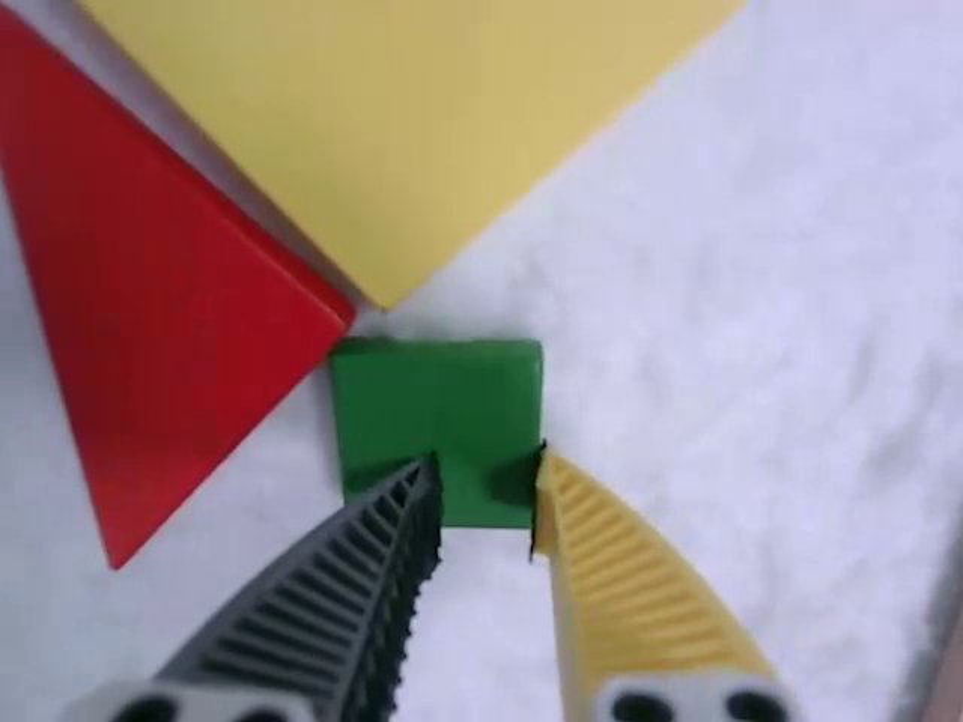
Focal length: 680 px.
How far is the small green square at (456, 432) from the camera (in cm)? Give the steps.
True size ≈ 3.6 cm
Edge pixels: (336, 430), (541, 434)
Size in the image = √((541 - 336)² + (434 - 430)²) = 205 px
Depth = focal length × true size / size in the image = 680 × 3.6 / 205 = 11.9 cm
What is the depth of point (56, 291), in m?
0.112
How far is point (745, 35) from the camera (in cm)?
9.8
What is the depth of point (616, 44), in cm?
9.1
